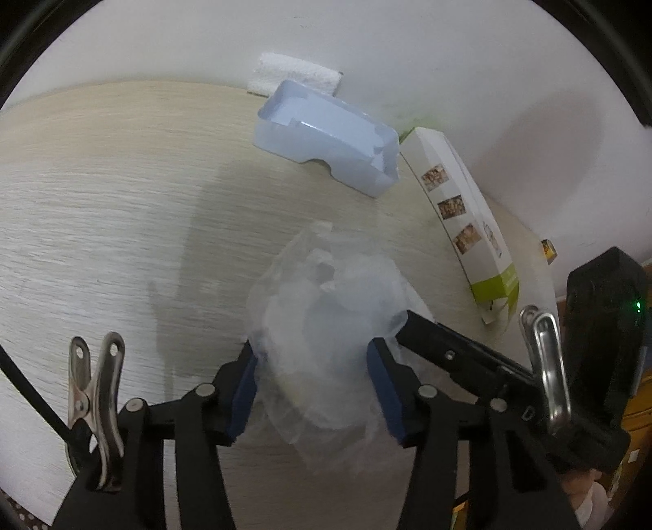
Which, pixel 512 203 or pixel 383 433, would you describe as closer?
pixel 383 433

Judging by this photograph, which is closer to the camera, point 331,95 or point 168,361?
point 168,361

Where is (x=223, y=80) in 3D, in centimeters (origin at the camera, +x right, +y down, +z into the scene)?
(-8.3, -17.5, 16.1)

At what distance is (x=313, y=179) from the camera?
0.557ft

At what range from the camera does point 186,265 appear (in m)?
0.12

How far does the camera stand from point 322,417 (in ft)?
0.35

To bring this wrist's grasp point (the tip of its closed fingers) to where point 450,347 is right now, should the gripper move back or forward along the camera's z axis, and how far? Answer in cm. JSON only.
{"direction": "back", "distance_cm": 3.3}

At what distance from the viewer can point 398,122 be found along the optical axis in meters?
0.21

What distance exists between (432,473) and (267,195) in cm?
15.9

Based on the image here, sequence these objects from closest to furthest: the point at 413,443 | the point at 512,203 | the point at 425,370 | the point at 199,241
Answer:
the point at 413,443
the point at 199,241
the point at 425,370
the point at 512,203

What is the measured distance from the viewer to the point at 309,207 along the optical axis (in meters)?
0.16

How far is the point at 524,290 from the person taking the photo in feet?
0.92

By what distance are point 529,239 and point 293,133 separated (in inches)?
19.79

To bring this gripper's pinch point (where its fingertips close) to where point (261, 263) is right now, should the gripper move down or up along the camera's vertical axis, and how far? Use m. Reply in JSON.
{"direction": "up", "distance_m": 0.042}

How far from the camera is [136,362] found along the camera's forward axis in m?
0.10

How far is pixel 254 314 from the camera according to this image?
11.9 centimetres

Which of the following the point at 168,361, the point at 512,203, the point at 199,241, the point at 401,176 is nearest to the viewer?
the point at 168,361

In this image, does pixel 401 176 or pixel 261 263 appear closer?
pixel 261 263

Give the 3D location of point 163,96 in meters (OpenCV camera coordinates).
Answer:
(-0.131, -0.156, 0.142)

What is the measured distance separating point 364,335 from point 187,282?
0.310 feet

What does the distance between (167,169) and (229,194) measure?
48 millimetres

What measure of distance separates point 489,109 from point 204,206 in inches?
11.22

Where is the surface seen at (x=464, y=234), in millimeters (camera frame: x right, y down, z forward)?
(133, -38, 194)

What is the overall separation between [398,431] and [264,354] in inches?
2.61

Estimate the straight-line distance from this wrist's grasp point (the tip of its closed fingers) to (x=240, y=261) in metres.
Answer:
0.06

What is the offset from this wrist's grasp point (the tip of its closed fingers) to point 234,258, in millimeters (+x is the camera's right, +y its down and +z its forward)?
(-44, -45, 1)

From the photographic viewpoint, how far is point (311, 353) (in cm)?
11.3
